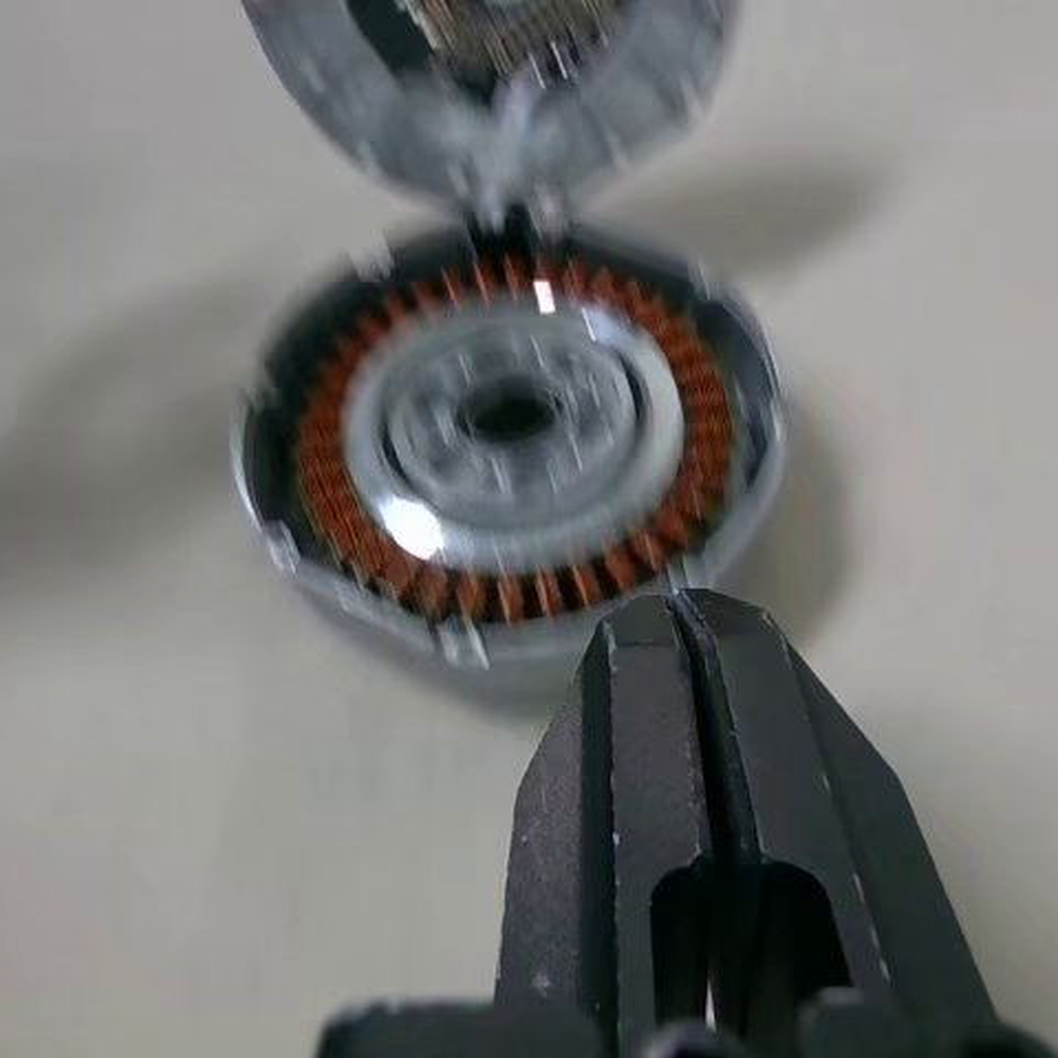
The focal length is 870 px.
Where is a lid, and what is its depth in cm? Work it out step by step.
Position in the image: (486, 104)
Edge pixels: (307, 110), (697, 110)
Apparent size = 697 - 307 = 390 px
Real size ≈ 7.5 cm
Distance from the camera = focal length * real size / apparent size = 870 * 7.5 / 390 = 16.7 cm
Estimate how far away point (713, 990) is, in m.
0.07
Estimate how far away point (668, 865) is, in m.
0.06
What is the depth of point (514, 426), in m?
0.16
